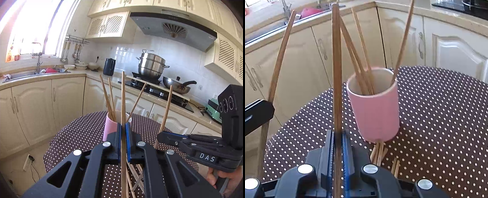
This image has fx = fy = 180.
> How far is the pink cup seen at <375, 106> from where the picture was taken? [centimetres] Round it. Say it as you would aloud.
twenty-five centimetres
> how far pixel <287, 132> from the pink cup seen at <375, 106>
[centimetres] Round it. Say it as you would aloud.
twenty-two centimetres
> Please compute the straight-line distance between the bench seen at <464, 132> and pixel <370, 100>. [centimetres] Round it. Say it as you would aloud.
twenty centimetres
> Say how far pixel <319, 6> is from pixel <266, 30>. [centimetres] Round it. Say it as you would aloud.
forty-six centimetres
> Which is farther away in this picture, the bench seen at <464, 132> or pixel <319, 6>?
pixel <319, 6>
> Depth reading at pixel <287, 132>? [centimetres] Round it. Say it as you would aloud.
thirty-six centimetres
> How much distance separates the camera from pixel <376, 60>? [centimetres] Round it. Say it as you would aloud.
one hundred nineteen centimetres
